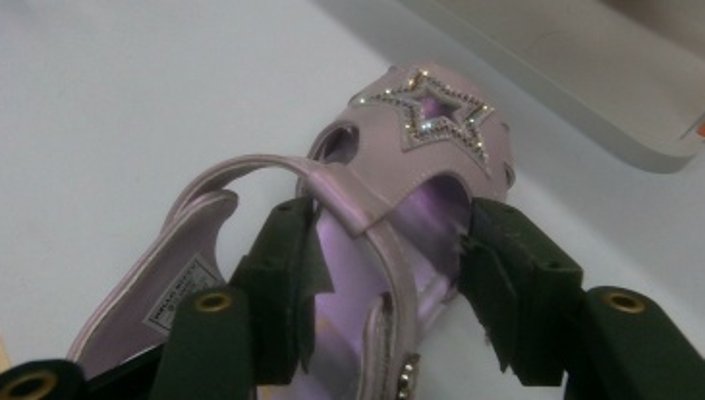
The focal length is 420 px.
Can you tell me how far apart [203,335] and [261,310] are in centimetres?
1.2

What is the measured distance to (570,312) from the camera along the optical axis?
7.0 cm

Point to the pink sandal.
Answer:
(369, 259)

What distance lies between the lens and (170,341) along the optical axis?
58 mm

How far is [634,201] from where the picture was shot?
18.2 centimetres

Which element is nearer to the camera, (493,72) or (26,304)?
(26,304)

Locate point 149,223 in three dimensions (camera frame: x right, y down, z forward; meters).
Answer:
(-0.075, 0.009, 0.156)

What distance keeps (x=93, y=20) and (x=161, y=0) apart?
0.04m

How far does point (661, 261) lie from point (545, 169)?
0.06 m

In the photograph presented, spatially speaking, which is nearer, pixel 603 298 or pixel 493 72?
pixel 603 298

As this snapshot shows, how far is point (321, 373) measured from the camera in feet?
0.43

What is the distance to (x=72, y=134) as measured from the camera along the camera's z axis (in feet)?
0.57

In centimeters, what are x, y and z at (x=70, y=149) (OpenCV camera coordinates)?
(-11.5, -2.0, 17.0)

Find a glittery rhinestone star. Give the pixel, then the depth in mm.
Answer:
(437,114), 114 mm

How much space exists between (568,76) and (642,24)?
0.08 metres

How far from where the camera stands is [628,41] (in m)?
0.23

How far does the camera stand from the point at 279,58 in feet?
0.70

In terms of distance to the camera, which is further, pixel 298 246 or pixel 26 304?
pixel 26 304

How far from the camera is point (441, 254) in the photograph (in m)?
0.12
